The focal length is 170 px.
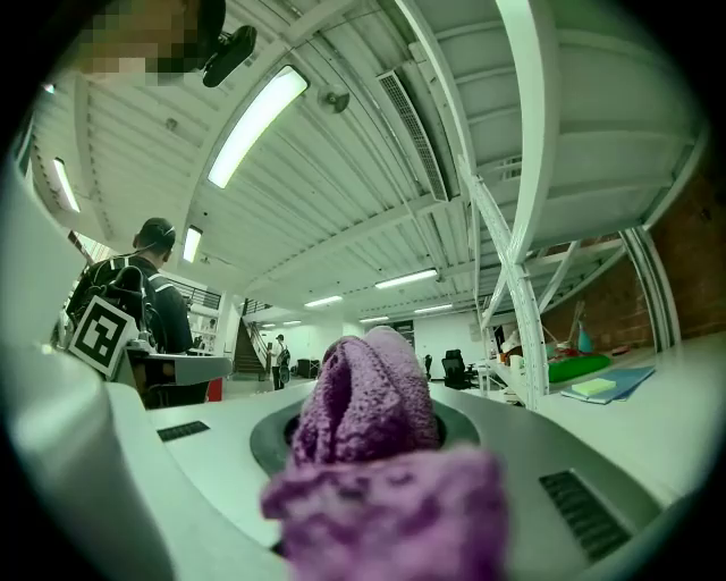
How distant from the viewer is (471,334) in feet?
16.999

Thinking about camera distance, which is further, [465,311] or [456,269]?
[465,311]

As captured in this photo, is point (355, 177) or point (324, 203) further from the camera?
point (324, 203)

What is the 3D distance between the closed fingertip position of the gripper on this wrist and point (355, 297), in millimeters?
4749

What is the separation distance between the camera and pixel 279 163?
4.642ft

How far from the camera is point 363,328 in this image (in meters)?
6.081

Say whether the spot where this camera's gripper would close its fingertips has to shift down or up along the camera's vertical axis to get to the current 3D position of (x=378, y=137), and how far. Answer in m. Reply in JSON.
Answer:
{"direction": "up", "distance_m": 1.450}

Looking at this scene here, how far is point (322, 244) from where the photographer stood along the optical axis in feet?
8.487

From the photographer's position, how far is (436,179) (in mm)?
1355

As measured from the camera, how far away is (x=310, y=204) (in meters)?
1.963

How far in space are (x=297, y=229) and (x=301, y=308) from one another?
3590 mm

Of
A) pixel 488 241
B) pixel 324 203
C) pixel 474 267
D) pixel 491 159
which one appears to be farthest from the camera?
pixel 474 267

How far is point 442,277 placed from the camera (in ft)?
10.220

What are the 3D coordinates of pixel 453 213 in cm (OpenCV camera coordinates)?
(117.6, -108.5, 209.8)

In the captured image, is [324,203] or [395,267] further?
[395,267]

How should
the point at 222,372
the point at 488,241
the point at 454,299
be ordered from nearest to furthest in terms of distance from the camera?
1. the point at 222,372
2. the point at 488,241
3. the point at 454,299

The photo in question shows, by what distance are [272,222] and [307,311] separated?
373.3 centimetres

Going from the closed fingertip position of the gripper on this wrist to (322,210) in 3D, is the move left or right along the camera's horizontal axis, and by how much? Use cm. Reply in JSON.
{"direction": "left", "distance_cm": 58.1}

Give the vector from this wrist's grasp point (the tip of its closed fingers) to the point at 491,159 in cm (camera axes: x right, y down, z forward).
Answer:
(50.2, -58.5, 38.3)

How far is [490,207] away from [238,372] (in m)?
7.145

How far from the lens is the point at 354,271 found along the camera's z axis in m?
3.618

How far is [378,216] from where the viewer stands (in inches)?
82.17

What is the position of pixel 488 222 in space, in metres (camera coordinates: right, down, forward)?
(0.463, -0.268, 0.553)

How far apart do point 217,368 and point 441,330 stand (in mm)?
6339

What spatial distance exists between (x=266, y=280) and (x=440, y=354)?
574.2 centimetres

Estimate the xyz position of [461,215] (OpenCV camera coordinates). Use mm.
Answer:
(1301, -1082, 2099)

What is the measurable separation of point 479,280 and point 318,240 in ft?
7.586
